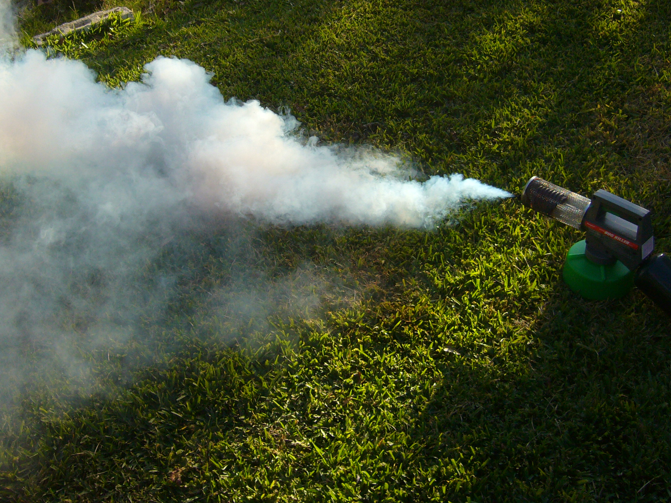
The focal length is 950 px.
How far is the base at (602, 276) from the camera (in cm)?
236.7
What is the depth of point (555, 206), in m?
2.335
